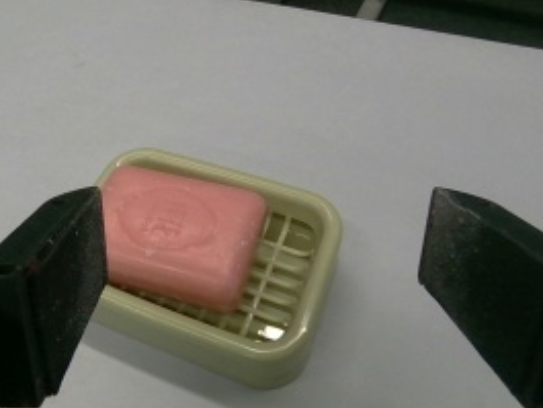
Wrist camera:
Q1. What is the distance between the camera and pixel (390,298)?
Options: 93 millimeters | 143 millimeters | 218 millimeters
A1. 218 millimeters

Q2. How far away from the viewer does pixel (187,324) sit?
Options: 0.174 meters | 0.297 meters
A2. 0.174 meters

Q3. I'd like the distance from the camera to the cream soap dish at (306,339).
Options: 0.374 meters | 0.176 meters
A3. 0.176 meters

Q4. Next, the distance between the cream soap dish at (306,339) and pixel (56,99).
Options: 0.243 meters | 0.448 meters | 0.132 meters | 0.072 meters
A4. 0.243 meters

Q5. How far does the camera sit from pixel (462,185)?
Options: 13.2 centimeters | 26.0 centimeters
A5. 26.0 centimeters

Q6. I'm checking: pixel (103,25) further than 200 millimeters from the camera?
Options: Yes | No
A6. Yes

